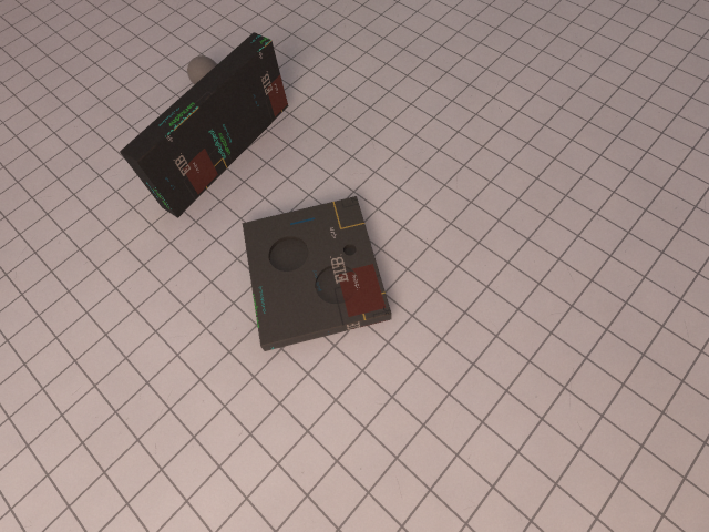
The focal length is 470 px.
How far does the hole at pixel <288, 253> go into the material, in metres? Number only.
0.004
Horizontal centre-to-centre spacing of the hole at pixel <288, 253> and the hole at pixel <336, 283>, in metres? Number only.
0.042
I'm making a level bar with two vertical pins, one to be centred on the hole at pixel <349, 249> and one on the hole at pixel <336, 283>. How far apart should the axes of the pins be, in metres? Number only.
0.027
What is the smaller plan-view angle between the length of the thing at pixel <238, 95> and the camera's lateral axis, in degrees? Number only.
55
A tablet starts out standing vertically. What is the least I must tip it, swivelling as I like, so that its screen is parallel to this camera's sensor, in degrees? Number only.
62
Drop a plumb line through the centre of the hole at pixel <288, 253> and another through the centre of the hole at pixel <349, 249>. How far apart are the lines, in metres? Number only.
0.043
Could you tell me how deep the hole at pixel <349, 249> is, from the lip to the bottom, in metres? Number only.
0.005
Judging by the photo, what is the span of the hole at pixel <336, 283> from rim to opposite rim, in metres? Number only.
0.029
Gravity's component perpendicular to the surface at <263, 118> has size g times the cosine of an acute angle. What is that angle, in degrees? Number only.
90
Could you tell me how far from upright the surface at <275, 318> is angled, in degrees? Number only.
90
